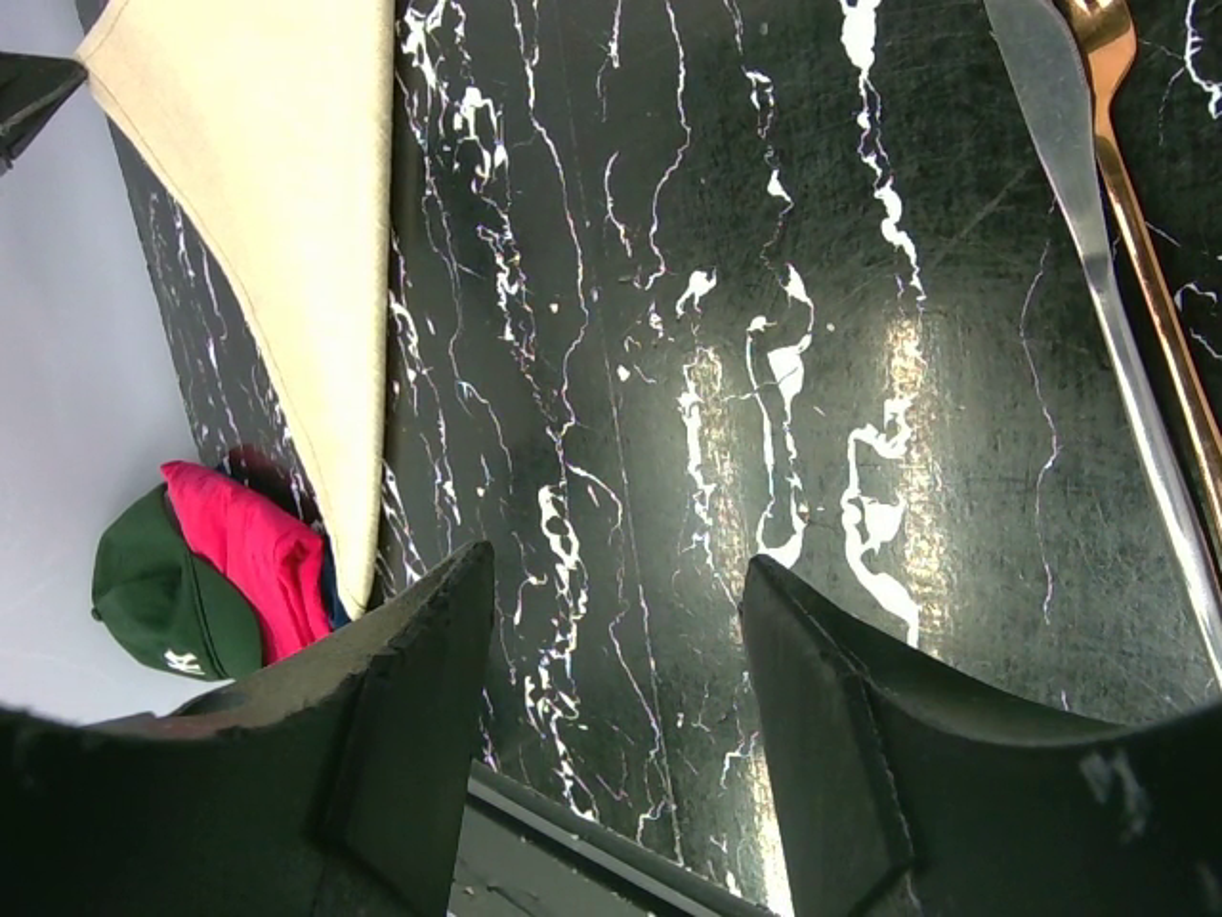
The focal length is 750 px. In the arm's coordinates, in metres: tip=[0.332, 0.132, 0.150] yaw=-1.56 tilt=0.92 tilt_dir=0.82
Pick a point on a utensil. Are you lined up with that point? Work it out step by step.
Utensil: at (1033, 33)
Going straight down, the gripper lands at: (902, 436)
Error right in the image ≈ 0.026 m
Error up in the image ≈ 0.113 m
Image right, in the arm's axes = (cos(yaw), sin(yaw)) = (cos(-1.56), sin(-1.56)) = (0.011, -1.000)
Image up, in the arm's axes = (-sin(yaw), cos(yaw)) = (1.000, 0.011)
Move = error right × image right + error up × image up = 0.026 × (0.011, -1.000) + 0.113 × (1.000, 0.011) = (0.113, -0.025) m
Target = tip + move = (0.332, 0.132) + (0.113, -0.025) = (0.445, 0.107) m
Distance to move = √(0.113² + (-0.025)²) = 0.116 m
Lined up (within 0.02 m)? 0.116 ≥ 0.02, so no
